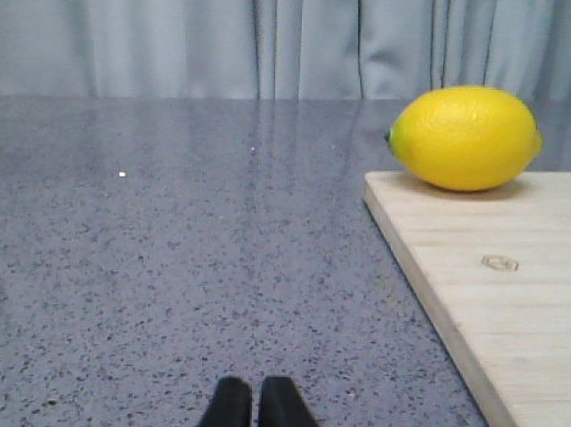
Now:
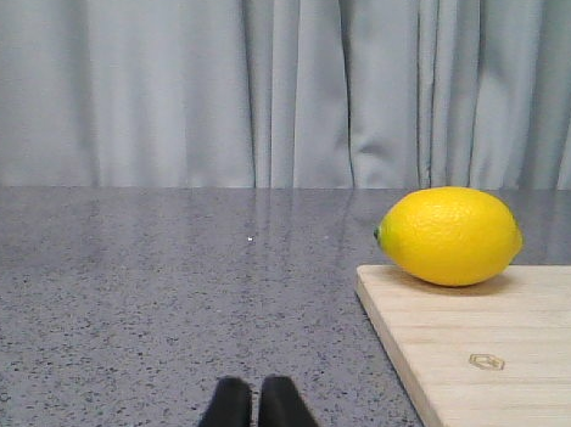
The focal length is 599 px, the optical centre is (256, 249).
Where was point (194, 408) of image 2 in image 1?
[196, 308]
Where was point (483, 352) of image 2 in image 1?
[497, 253]
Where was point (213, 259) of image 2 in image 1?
[215, 168]
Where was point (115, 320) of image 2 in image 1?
[114, 226]
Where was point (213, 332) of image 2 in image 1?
[216, 238]
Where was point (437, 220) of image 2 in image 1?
[453, 119]
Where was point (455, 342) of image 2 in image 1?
[467, 244]
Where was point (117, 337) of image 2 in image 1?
[117, 241]
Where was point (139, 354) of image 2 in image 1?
[140, 258]
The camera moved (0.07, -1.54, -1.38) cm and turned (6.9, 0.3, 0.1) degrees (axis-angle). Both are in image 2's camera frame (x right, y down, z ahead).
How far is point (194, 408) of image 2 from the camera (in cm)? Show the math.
Match in image 1: (196, 308)
Lens distortion: small
Without the rotation = (196, 308) rotated by (-6.9, -0.3, -0.1) degrees = (192, 382)
Parallax in y = 382 - 408 = -26 px
Pixels from centre = 382 - 249 = 133 px
Depth = (focal length * move down - pixels from centre * move ahead) / parallax = (599 * (-1.54) - 133 * (-1.38)) / (-26) = (-922.46 - (-183.54)) / (-26) = -738.92 / (-26) = 28.4 cm
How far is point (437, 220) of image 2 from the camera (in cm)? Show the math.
Match in image 1: (453, 119)
Lens distortion: small
Without the rotation = (453, 119) rotated by (-6.9, -0.3, -0.1) degrees = (446, 193)
Parallax in y = 193 - 220 = -27 px
Pixels from centre = 193 - 249 = -56 px
Depth = (focal length * move down - pixels from centre * move ahead) / parallax = (599 * (-1.54) - (-56) * (-1.38)) / (-27) = (-922.46 - 77.28) / (-27) = -999.74 / (-27) = 37.0 cm
